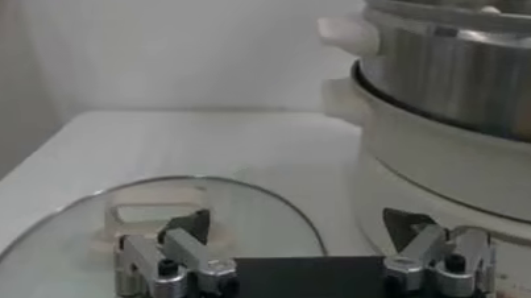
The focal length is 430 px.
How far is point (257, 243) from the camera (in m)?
0.401
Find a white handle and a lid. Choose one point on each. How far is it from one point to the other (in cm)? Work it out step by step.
White handle: at (345, 32), depth ≈ 33.9 cm
Lid: at (44, 290), depth ≈ 34.5 cm
Gap across the image ≈ 31.6 cm
Depth gap = 34.5 - 33.9 = 0.6 cm
Straight-line distance = √(gap across the image² + depth gap²) = √(31.6² + 0.6²) = 31.6 cm
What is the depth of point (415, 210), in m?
0.326
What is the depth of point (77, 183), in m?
0.501
